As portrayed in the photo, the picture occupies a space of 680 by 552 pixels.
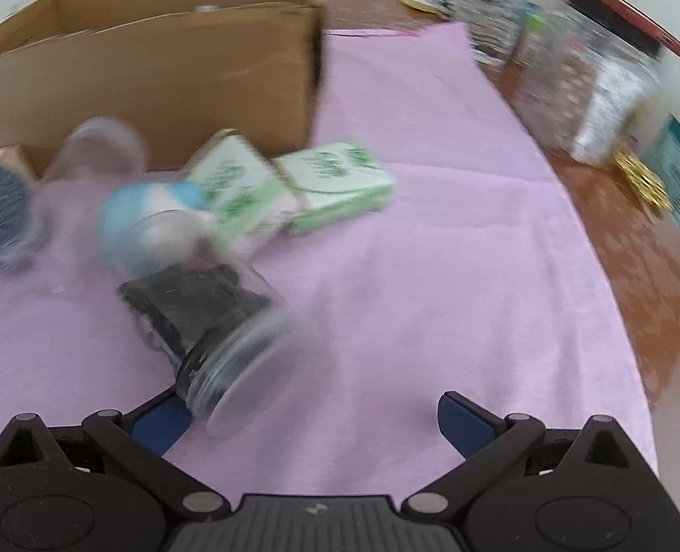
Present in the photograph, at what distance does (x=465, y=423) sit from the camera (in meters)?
0.106

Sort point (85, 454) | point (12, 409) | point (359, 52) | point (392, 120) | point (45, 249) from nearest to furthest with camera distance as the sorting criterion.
point (85, 454) < point (12, 409) < point (45, 249) < point (392, 120) < point (359, 52)

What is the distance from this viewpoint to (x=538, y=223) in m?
0.226

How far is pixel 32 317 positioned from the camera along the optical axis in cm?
15.1

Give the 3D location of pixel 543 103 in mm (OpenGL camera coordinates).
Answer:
(187, 160, -288)

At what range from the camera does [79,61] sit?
0.136 m

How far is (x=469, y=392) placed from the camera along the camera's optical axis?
157 mm

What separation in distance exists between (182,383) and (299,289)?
84mm

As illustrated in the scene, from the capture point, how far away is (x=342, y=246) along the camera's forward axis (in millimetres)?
194

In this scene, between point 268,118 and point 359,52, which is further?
point 359,52

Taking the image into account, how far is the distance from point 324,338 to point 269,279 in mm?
39

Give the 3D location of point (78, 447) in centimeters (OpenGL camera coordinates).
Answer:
(-6.2, -4.0, -6.9)

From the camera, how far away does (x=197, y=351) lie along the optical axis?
0.339 feet

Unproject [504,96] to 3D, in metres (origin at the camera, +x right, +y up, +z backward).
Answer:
(0.170, 0.186, -0.335)

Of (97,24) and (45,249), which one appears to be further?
(97,24)

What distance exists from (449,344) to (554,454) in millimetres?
93

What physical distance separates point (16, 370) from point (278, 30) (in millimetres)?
206

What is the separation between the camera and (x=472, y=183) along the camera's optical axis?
0.237 meters

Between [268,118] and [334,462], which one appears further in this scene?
[268,118]

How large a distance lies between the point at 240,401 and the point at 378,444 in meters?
0.064

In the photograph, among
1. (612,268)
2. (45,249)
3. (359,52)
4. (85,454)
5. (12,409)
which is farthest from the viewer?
(359,52)

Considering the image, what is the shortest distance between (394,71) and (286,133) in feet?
0.603

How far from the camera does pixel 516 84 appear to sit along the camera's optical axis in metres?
0.363
